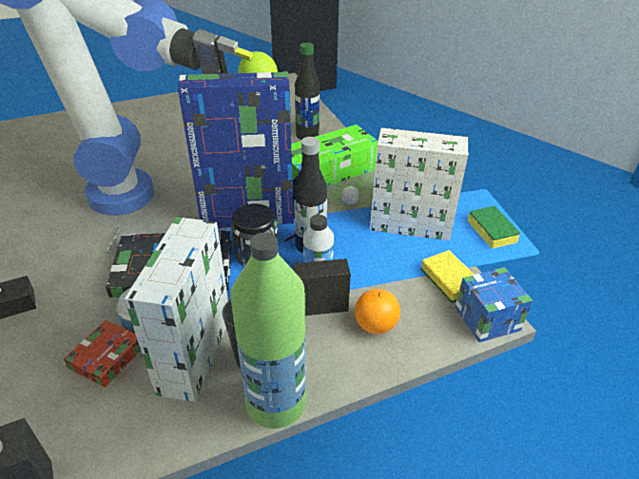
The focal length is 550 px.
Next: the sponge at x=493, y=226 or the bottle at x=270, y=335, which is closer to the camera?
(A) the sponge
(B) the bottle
B
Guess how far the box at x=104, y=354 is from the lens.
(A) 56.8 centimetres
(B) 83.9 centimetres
B
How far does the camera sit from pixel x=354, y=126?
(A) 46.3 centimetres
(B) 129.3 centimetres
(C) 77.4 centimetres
B
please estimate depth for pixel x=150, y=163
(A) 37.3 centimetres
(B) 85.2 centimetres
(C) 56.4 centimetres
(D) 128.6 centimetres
D
